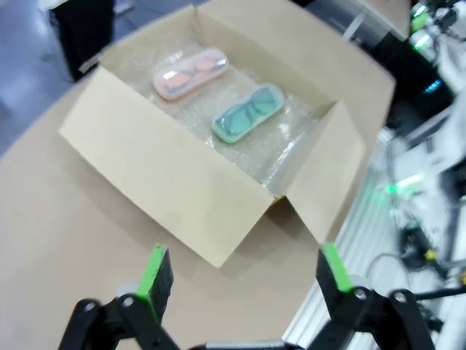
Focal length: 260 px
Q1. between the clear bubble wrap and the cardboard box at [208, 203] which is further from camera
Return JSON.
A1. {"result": "clear bubble wrap"}

